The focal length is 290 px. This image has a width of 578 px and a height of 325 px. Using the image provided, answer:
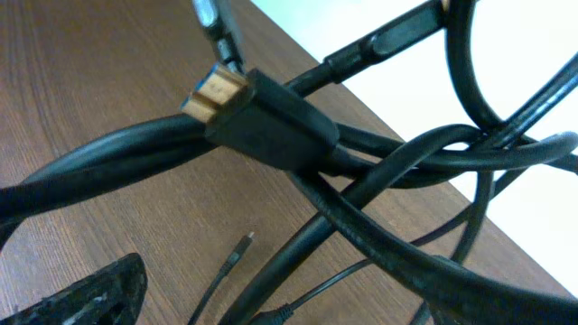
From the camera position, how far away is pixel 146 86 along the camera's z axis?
38.5 cm

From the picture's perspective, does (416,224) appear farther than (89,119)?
Yes

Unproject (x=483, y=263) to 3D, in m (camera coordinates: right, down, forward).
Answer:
(0.243, 0.125, 0.358)

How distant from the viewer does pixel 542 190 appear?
0.350 m

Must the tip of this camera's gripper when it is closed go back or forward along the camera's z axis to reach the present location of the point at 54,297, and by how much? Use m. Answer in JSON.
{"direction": "back", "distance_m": 0.030}

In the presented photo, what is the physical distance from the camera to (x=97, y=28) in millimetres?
429

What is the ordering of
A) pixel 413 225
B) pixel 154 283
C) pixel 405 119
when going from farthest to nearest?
pixel 405 119 → pixel 413 225 → pixel 154 283

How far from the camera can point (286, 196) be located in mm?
340

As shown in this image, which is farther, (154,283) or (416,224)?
(416,224)

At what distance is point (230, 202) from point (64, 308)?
254 millimetres

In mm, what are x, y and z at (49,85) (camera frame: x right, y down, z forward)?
(-280, -90, 342)

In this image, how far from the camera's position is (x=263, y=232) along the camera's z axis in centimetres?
30.3

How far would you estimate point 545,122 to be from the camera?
324 millimetres

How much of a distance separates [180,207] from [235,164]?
8.1cm

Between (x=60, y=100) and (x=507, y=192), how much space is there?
0.561 m

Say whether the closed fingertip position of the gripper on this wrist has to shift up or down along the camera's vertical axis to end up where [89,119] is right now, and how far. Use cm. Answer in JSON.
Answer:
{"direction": "up", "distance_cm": 8.3}

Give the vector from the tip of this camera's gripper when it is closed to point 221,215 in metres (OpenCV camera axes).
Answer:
(-0.066, 0.020, 0.207)

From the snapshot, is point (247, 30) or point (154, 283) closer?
point (154, 283)

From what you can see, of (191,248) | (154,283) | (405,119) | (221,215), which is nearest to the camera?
(154,283)

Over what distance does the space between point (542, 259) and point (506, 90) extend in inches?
8.93

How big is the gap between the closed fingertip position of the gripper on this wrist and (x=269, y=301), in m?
0.193

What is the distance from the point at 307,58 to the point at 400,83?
181 mm

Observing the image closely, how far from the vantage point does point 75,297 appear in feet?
0.213

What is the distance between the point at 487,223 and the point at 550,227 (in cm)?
6.5

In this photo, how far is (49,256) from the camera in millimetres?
238

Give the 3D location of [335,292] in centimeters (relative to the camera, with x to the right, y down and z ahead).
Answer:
(4.8, 12.8, 28.5)

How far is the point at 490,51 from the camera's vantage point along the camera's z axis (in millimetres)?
338
